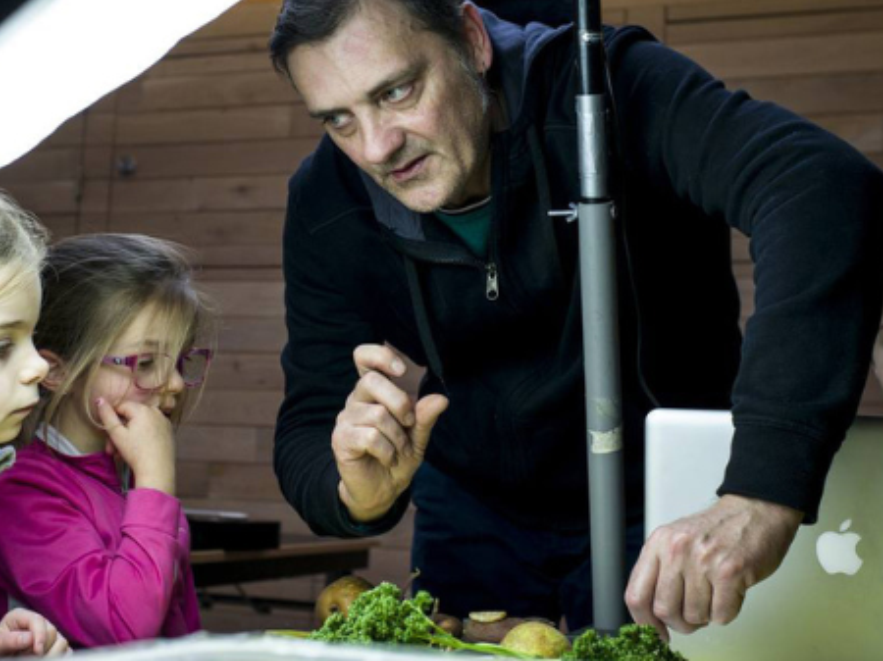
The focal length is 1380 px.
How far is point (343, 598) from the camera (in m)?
1.43
